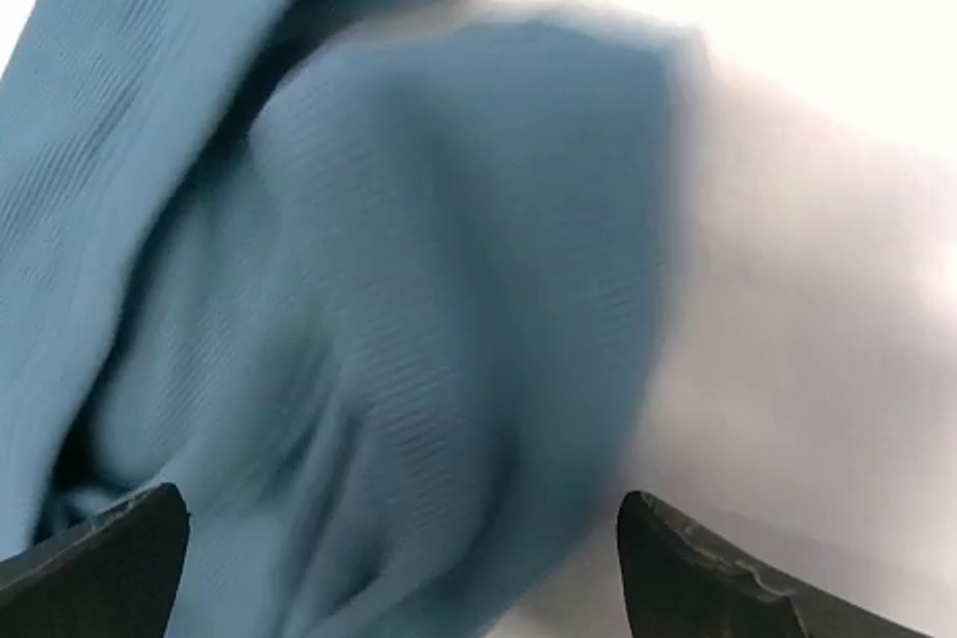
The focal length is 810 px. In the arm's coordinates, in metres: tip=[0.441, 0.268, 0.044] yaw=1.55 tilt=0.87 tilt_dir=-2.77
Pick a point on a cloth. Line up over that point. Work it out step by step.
Cloth: at (324, 282)
Going straight down, the gripper lands at: (423, 500)
Gap right in the picture: about -0.017 m
Gap up in the picture: about 0.043 m
Picture right, in the arm's axes = (cos(yaw), sin(yaw)) = (cos(1.55), sin(1.55)) = (0.021, 1.000)
Picture up, in the arm's axes = (-sin(yaw), cos(yaw)) = (-1.000, 0.021)
Move = gap right * picture right + gap up * picture up = -0.017 * (0.021, 1.000) + 0.043 * (-1.000, 0.021) = (-0.043, -0.016) m
Target = tip + move = (0.441, 0.268) + (-0.043, -0.016) = (0.398, 0.252) m
Distance to move = sqrt((-0.043)^2 + (-0.016)^2) = 0.046 m
Already lined up (within 0.02 m)? 0.046 >= 0.02, so no
